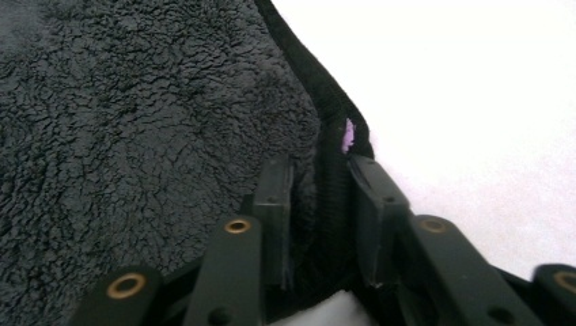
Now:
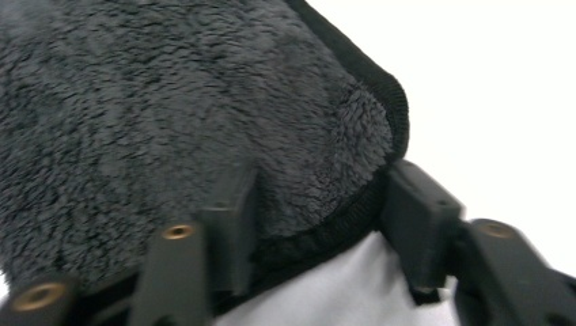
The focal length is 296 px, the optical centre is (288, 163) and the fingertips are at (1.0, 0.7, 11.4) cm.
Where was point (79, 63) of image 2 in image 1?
[58, 85]
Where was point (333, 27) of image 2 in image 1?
[318, 71]
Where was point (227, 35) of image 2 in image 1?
[209, 70]
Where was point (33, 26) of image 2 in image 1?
[19, 43]
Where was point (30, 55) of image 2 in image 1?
[11, 72]
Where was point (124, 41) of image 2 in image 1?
[106, 66]
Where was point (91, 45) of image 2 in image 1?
[73, 67]
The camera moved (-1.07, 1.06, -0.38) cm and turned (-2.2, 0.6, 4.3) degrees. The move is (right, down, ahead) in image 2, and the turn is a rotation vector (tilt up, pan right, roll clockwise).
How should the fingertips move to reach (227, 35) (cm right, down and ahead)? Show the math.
Match in image 1: (209, 70)
Lens distortion: small
Without the rotation = (209, 70) rotated by (2.2, -0.6, -4.3) degrees = (197, 64)
Parallax in x = 197 − 227 = -30 px
Pixels from centre = 197 − 288 = -91 px
Depth = (focal length × move right − pixels from centre × move ahead) / parallax = (296 × (-1.07) − (-91) × (-0.38)) / (-30) = (-316.72 − 34.58) / (-30) = -351.3 / (-30) = 11.7 cm
Right of the camera = (x − centre x) × depth / focal length = (227 − 288) × 11.7 / 296 = -2.4 cm
Down from the camera = (y − centre y) × depth / focal length = (35 − 163) × 11.7 / 296 = -5.1 cm
From the fingertips = (right, down, depth) − fingertips = (-2.4, -5.1, 11.7) − (1.0, 0.7, 11.4) = (-3.4, -5.8, 0.3) cm
Between the fingers? no
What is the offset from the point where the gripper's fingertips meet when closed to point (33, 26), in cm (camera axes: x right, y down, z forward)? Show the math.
Match in image 1: (19, 43)
Lens distortion: small
Without the rotation = (19, 43) rotated by (2.2, -0.6, -4.3) degrees = (0, 50)
Parallax in x = 0 − 33 = -33 px
Pixels from centre = 0 − 288 = -288 px
Depth = (focal length × move right − pixels from centre × move ahead) / parallax = (296 × (-1.07) − (-288) × (-0.38)) / (-33) = (-316.72 − 109.44) / (-33) = -426.16 / (-33) = 12.9 cm
Right of the camera = (x − centre x) × depth / focal length = (33 − 288) × 12.9 / 296 = -11.1 cm
Down from the camera = (y − centre y) × depth / focal length = (26 − 163) × 12.9 / 296 = -6.0 cm
From the fingertips = (right, down, depth) − fingertips = (-11.1, -6.0, 12.9) − (1.0, 0.7, 11.4) = (-12.1, -6.7, 1.5) cm
Between the fingers? no
